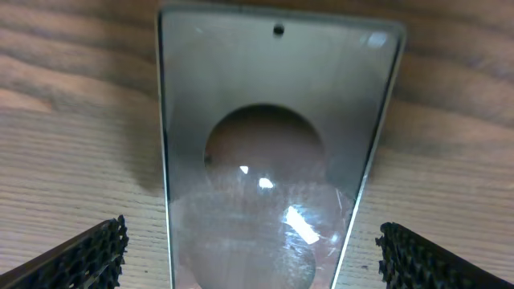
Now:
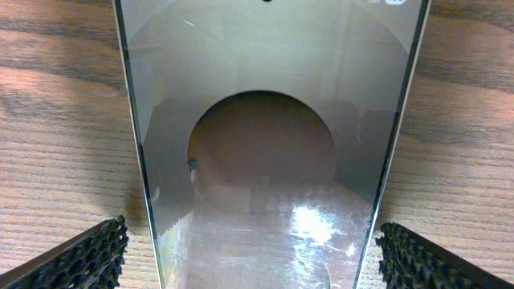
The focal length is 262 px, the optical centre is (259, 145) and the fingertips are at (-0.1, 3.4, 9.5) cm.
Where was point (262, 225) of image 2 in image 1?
[261, 214]
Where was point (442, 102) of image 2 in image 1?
[413, 121]
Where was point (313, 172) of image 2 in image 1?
[306, 172]
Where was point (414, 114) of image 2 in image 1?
[389, 129]
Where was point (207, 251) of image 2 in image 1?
[212, 235]
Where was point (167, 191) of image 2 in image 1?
[184, 181]
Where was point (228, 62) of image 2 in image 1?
[243, 80]
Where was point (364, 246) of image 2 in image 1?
[345, 236]
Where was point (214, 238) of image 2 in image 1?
[220, 224]
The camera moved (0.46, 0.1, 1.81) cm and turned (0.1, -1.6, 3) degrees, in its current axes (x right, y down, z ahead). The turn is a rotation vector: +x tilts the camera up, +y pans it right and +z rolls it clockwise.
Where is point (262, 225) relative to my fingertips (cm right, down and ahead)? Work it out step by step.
Same point in image 1: (261, 214)
Lens distortion: small
Without the rotation = (261, 214) rotated by (-0.1, 1.6, -3) degrees = (272, 214)
Disparity in y = 214 - 225 = -11 px
Pixels from centre = 214 - 145 = 69 px
Depth = (focal length * move down - pixels from centre * move ahead) / disparity = (262 * 0.1 - 69 * 1.81) / (-11) = (26.2 - 124.89) / (-11) = -98.69 / (-11) = 9.0 cm
Right of the camera = (x - centre x) * depth / focal length = (262 - 259) * 9.0 / 262 = 0.1 cm
Down from the camera = (y - centre y) * depth / focal length = (225 - 145) * 9.0 / 262 = 2.7 cm
From the fingertips = (right, down, depth) - fingertips = (0.1, 2.7, 9.0) - (-0.1, 3.4, 9.5) = (0.2, -0.7, -0.5) cm
Between the fingers? yes
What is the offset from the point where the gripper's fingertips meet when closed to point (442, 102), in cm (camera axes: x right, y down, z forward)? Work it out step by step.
Same point in image 1: (413, 121)
Lens distortion: small
Without the rotation = (413, 121) rotated by (-0.1, 1.6, -3) degrees = (421, 113)
Disparity in x = 421 - 442 = -21 px
Pixels from centre = 421 - 259 = 162 px
Depth = (focal length * move right - pixels from centre * move ahead) / disparity = (262 * 0.46 - 162 * 1.81) / (-21) = (120.52 - 293.22) / (-21) = -172.7 / (-21) = 8.2 cm
Right of the camera = (x - centre x) * depth / focal length = (442 - 259) * 8.2 / 262 = 5.7 cm
Down from the camera = (y - centre y) * depth / focal length = (102 - 145) * 8.2 / 262 = -1.3 cm
From the fingertips = (right, down, depth) - fingertips = (5.7, -1.3, 8.2) - (-0.1, 3.4, 9.5) = (5.8, -4.7, -1.3) cm
Between the fingers? no
